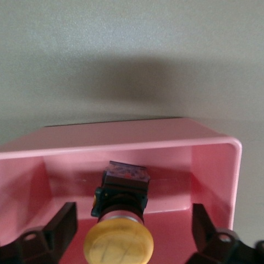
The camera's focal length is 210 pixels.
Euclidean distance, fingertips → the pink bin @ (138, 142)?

The fingertips are 3.0in from the pink bin @ (138, 142).

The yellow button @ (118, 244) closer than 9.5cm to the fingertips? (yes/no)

Yes.

